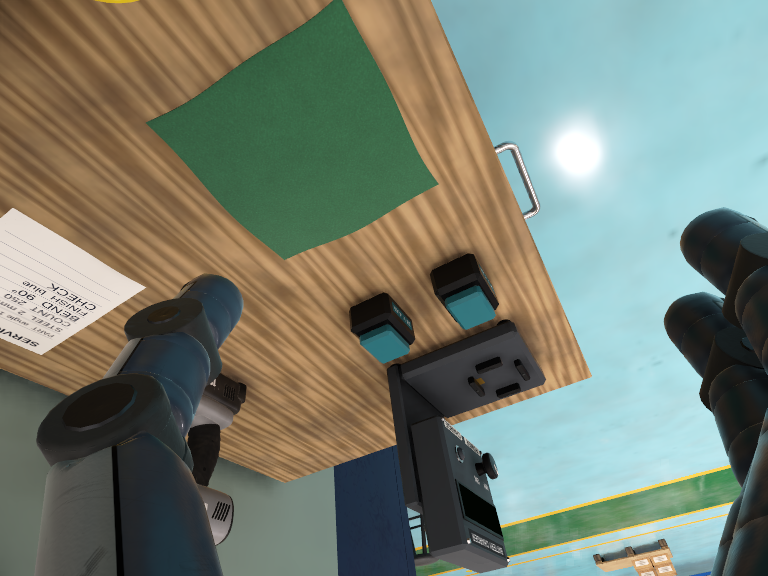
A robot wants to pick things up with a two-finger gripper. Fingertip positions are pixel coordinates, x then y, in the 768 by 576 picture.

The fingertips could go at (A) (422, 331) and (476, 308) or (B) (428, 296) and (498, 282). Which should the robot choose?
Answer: B

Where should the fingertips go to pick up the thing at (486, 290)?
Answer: [[435, 305], [496, 279]]

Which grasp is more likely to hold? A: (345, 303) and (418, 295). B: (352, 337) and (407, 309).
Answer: B

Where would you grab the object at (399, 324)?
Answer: [[346, 328], [414, 323]]

